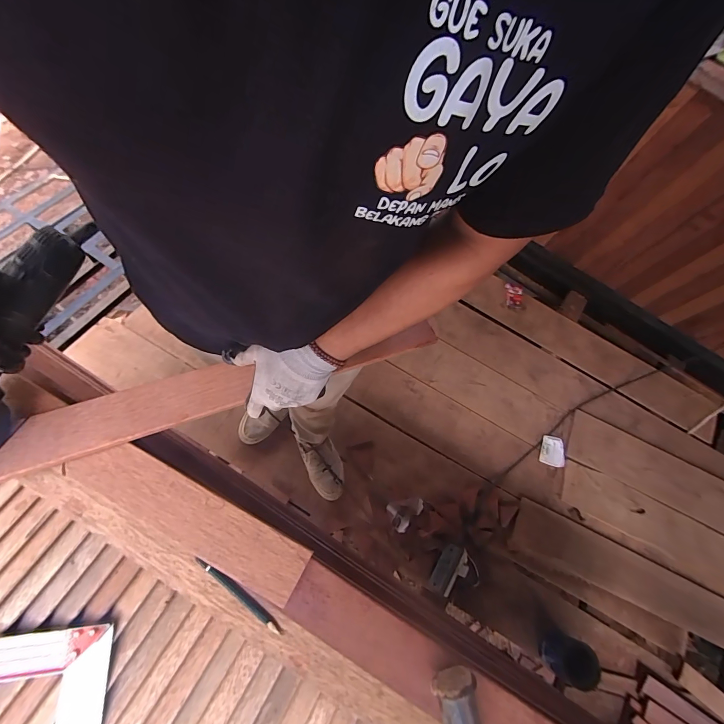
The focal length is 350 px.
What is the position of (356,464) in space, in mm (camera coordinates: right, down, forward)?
(-18, 344, 1178)

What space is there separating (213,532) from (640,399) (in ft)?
5.221

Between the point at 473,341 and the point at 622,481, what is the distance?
0.702 m

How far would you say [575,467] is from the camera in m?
1.246

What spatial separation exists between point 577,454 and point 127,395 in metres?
1.386

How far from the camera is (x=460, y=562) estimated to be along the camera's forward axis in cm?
105.4

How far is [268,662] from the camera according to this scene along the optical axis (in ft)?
1.333

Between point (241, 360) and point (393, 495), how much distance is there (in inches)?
33.14

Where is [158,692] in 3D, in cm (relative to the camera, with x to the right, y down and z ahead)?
(-22.3, 36.1, 38.3)

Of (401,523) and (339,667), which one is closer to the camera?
(339,667)

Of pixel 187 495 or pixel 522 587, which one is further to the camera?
pixel 522 587

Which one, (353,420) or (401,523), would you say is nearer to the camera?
(401,523)

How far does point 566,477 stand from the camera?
1.223 meters

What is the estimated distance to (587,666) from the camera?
3.068 ft

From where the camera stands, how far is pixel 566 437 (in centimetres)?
129.0

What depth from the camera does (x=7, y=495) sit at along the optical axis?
0.420 m

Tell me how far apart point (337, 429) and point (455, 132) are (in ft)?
3.658

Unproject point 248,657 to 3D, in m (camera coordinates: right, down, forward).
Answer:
(-0.131, 0.342, 0.406)

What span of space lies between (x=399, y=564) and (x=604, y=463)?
0.833 metres

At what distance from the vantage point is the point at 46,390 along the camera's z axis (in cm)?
43.1

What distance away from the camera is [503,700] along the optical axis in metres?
0.413
